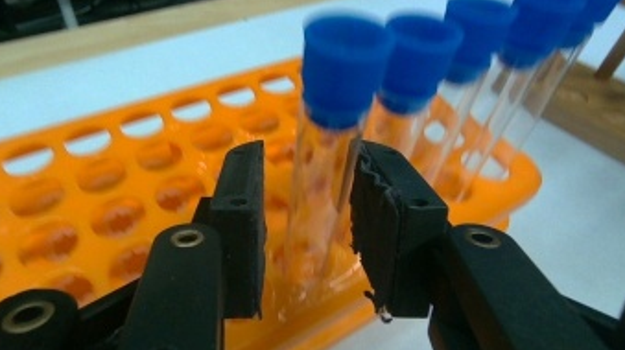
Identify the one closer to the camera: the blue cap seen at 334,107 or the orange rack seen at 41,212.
the blue cap

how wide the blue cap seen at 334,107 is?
1.4 centimetres

